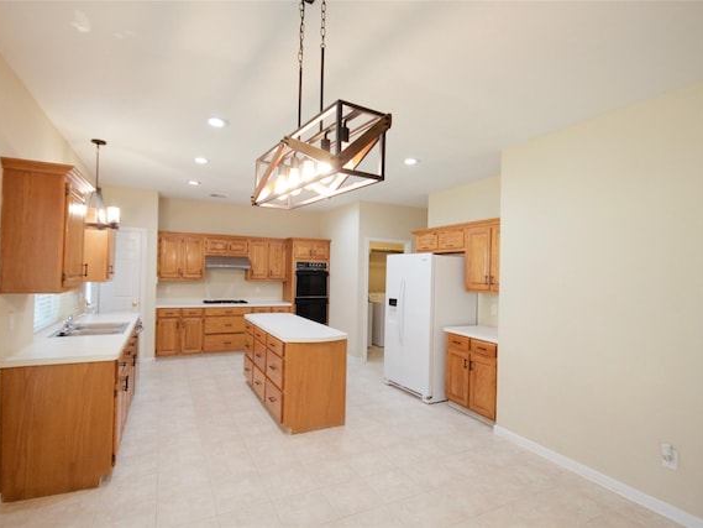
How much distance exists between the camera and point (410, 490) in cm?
260

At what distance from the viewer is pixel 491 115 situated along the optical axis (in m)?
2.87

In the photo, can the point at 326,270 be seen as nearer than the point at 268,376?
No

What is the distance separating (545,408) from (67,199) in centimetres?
398

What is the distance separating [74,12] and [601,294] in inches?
145

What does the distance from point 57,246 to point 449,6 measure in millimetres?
2700

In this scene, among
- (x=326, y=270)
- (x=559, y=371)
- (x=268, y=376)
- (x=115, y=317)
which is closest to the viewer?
(x=559, y=371)

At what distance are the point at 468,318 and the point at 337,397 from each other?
202cm

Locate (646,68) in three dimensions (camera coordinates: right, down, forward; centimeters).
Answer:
(173, -115, 219)

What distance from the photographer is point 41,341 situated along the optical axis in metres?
2.96

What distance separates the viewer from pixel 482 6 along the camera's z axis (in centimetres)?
172

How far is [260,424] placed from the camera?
11.9 feet

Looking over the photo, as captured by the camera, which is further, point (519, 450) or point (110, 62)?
point (519, 450)

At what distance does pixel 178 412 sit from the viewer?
12.8 ft

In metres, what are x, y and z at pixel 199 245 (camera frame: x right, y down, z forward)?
(-2.70, -0.33, 6.59)

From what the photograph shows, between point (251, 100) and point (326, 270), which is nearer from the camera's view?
point (251, 100)

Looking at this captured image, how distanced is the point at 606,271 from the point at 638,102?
3.94ft

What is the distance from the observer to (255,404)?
13.6ft

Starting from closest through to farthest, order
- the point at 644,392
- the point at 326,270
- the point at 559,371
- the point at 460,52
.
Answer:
1. the point at 460,52
2. the point at 644,392
3. the point at 559,371
4. the point at 326,270

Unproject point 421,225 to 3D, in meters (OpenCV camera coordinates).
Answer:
(1.30, -0.71, 6.86)

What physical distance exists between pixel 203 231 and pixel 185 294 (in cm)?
120

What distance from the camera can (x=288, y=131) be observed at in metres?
3.32

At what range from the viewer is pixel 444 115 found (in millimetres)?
2894
